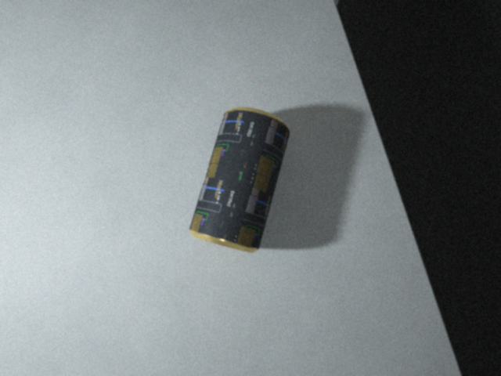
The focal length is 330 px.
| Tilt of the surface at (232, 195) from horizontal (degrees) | 1 |
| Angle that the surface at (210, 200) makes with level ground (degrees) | 34 |
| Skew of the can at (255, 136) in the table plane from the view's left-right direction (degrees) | 75 |
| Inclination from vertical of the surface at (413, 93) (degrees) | 0 |
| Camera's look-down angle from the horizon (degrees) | 81 |
